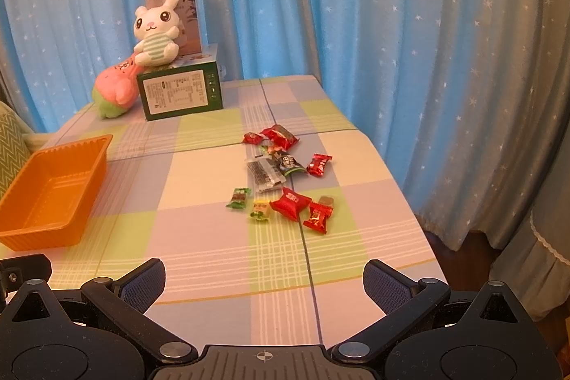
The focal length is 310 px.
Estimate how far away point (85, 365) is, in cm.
4.6
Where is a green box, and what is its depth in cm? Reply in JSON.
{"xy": [182, 87], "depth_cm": 70.8}
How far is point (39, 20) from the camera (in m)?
0.974
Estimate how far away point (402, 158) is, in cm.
114.3
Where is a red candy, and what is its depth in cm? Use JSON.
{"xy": [290, 203], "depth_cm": 42.5}
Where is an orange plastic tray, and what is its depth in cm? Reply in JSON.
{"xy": [44, 211], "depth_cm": 49.0}
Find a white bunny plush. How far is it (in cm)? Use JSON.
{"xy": [157, 25], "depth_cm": 64.6}
